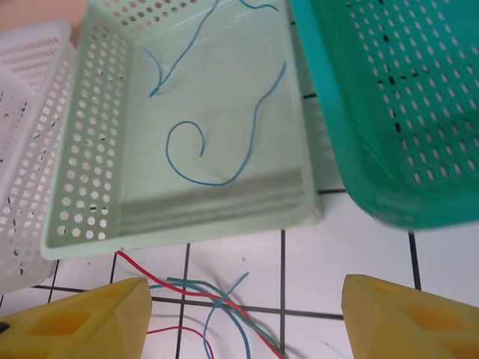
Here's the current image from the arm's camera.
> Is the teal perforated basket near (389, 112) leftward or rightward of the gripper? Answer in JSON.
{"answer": "right"}
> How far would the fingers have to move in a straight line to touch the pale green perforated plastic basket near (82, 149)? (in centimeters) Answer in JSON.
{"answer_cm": 29.9}
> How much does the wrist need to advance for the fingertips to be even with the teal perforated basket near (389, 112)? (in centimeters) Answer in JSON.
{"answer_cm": 18.5}
